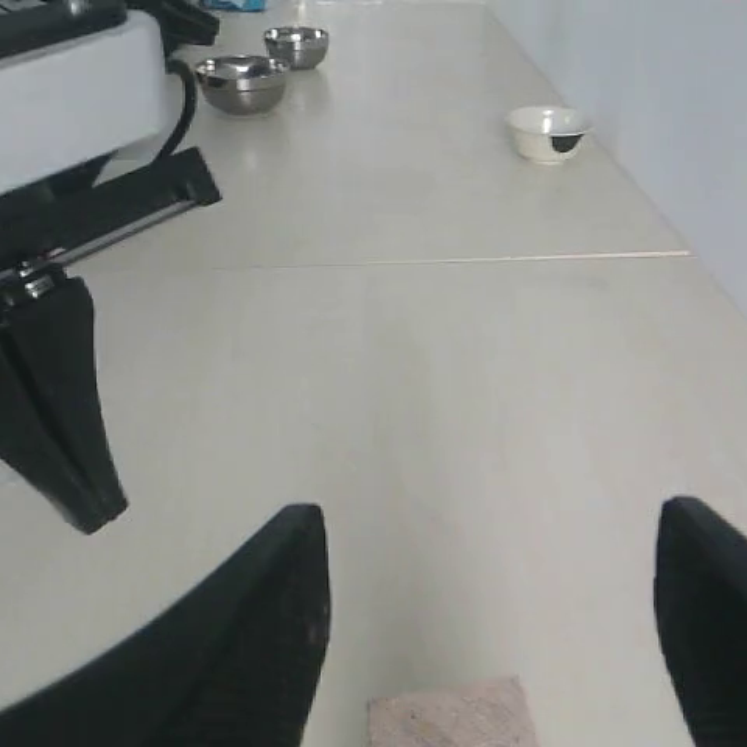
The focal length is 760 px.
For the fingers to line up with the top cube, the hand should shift 9 mm to the left.
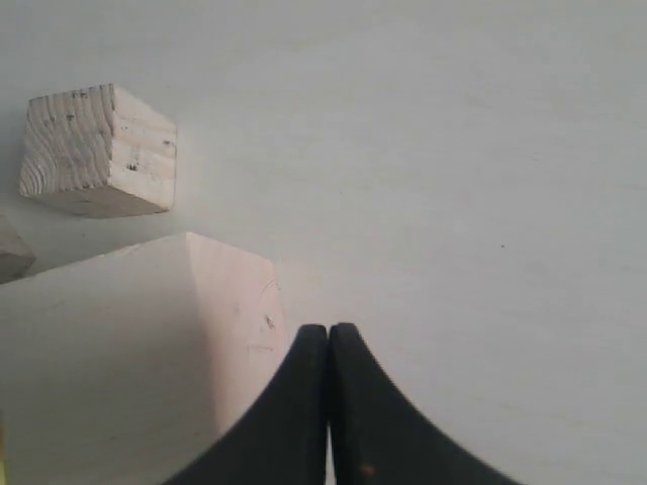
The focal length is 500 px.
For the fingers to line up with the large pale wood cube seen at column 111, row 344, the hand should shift 72 mm to the left.
